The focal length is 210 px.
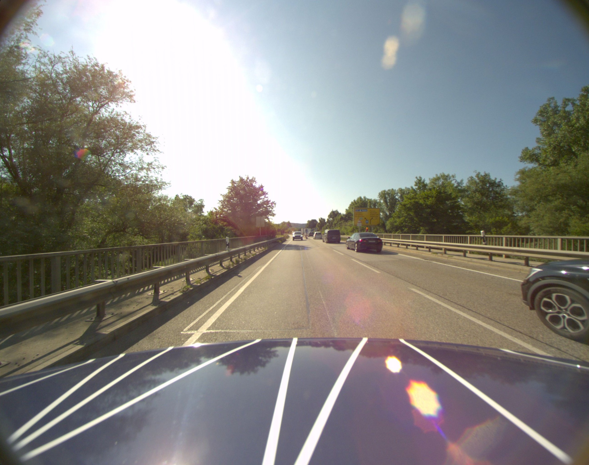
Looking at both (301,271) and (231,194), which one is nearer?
(301,271)

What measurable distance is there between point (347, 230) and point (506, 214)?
2470cm

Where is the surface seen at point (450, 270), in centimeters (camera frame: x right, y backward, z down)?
(619, -829, 142)

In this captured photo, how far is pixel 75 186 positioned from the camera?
1091 centimetres

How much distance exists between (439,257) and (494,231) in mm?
32823

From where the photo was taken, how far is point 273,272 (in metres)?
8.55

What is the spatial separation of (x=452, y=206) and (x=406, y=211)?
17.2 ft

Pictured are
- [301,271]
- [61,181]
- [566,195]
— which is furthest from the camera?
[566,195]

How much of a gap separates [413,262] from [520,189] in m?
30.8

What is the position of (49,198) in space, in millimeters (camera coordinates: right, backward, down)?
(-12263, -10294, -1817)

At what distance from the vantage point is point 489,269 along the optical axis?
26.1 feet

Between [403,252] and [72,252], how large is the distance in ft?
59.5

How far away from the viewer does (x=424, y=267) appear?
9.12 m

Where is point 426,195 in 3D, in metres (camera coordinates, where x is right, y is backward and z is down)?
(15.88, -25.08, -4.78)

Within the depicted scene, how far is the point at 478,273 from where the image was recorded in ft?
24.9

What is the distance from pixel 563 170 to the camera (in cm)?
2237

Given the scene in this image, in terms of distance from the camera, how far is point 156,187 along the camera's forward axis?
12.1m

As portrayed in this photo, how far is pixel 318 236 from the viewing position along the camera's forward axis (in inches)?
1686

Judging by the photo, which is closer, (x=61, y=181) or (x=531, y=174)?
(x=61, y=181)

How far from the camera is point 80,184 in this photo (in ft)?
33.5

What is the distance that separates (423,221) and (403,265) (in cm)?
1760

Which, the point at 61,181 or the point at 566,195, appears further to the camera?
the point at 566,195

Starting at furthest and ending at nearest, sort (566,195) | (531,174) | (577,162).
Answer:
1. (531,174)
2. (566,195)
3. (577,162)
